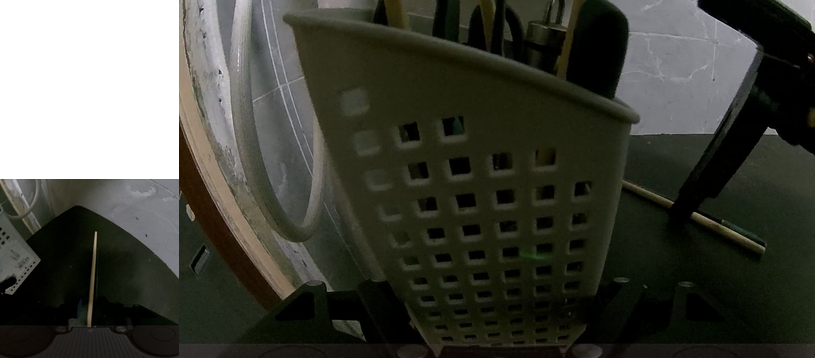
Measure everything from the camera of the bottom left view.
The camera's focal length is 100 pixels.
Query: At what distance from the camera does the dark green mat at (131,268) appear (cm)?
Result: It's roughly 18.9 cm from the lens.
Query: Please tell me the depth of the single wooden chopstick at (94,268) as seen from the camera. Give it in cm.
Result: Approximately 18.9 cm.
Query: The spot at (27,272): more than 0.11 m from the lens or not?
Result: Yes.
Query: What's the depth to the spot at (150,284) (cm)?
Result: Looks like 17.4 cm.
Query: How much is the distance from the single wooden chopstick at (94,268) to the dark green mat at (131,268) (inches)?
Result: 2.9 in or so.
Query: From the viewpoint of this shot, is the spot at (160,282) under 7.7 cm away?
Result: No.
